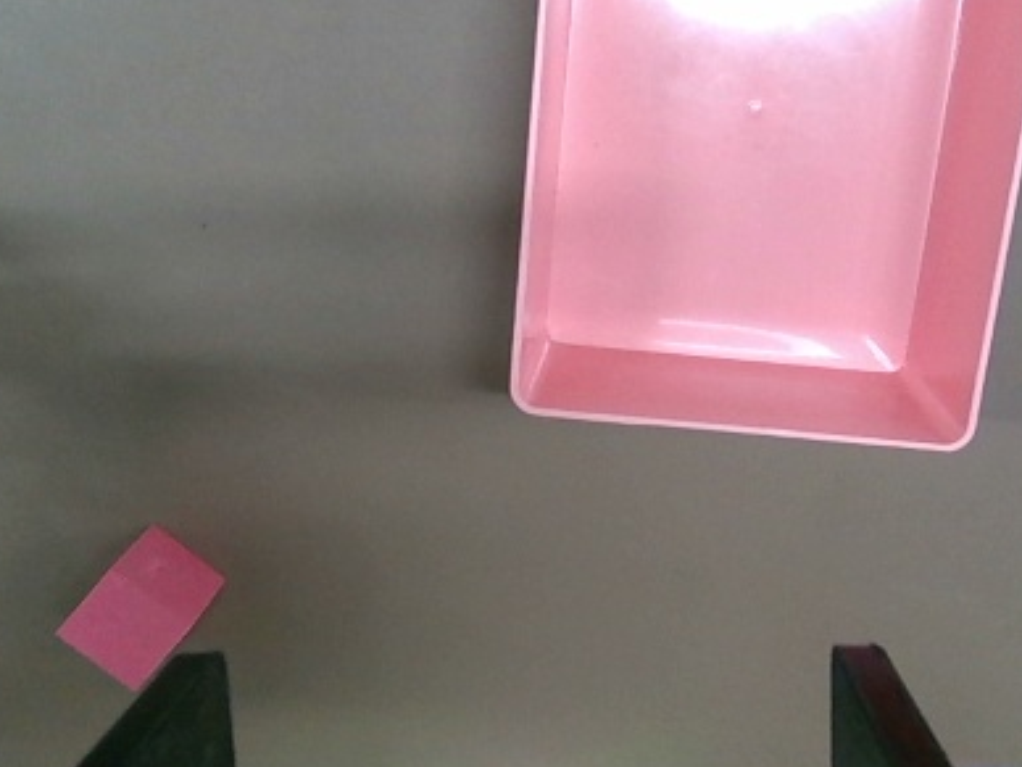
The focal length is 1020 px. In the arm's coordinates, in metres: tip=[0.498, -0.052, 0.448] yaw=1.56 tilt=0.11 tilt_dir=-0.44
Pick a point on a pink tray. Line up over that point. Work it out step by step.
Pink tray: pixel (1020, 130)
Where the gripper would land: (607, 227)
Gap right in the image ≈ 0.201 m
Gap up in the image ≈ 0.061 m
Image right, in the arm's axes = (cos(yaw), sin(yaw)) = (cos(1.56), sin(1.56)) = (0.011, 1.000)
Image up, in the arm's axes = (-sin(yaw), cos(yaw)) = (-1.000, 0.011)
Move = gap right · image right + gap up · image up = 0.201 · (0.011, 1.000) + 0.061 · (-1.000, 0.011) = (-0.059, 0.202) m
New position = tip + move = (0.498, -0.052) + (-0.059, 0.202) = (0.439, 0.150) m
Distance to move = √((-0.059)² + 0.202²) = 0.210 m
Lined up to begin with (within 0.02 m)? 0.210 ≥ 0.02, so no
